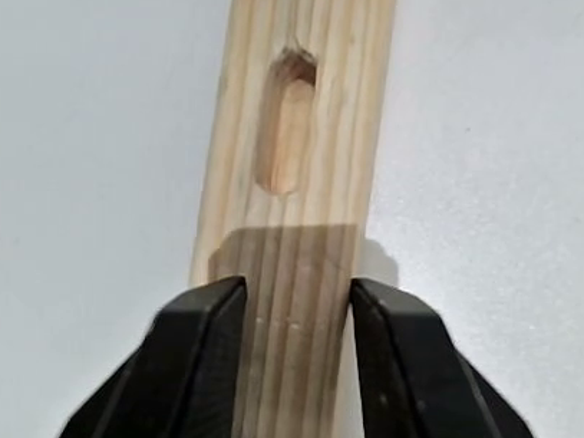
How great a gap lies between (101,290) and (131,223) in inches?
0.87

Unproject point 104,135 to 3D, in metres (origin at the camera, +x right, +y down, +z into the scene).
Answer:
(-0.057, -0.025, 0.136)

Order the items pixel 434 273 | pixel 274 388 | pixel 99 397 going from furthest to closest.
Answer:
1. pixel 434 273
2. pixel 274 388
3. pixel 99 397

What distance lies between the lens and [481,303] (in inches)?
4.47

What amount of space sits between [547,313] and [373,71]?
76 millimetres

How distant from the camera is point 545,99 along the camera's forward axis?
0.389 feet

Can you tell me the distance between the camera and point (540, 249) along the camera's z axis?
113 millimetres

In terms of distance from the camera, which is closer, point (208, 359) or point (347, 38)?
point (208, 359)

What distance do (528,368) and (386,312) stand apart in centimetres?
6.0

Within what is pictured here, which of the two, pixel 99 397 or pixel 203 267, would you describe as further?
pixel 203 267

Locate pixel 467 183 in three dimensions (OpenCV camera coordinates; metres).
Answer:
(0.047, -0.009, 0.118)

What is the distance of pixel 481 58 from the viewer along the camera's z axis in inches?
4.83

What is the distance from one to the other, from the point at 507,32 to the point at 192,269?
105 mm

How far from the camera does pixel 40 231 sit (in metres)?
0.135

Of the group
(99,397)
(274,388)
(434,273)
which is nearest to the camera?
(99,397)

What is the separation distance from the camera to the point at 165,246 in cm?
12.9

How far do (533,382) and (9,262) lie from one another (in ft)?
0.508

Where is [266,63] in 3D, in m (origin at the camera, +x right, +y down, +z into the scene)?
(-0.006, -0.037, 0.110)

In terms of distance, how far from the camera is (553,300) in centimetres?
11.1

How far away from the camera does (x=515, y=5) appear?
0.123 meters

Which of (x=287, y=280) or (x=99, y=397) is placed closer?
(x=99, y=397)

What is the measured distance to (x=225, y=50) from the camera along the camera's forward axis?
0.371ft

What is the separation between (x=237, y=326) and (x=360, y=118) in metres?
0.055
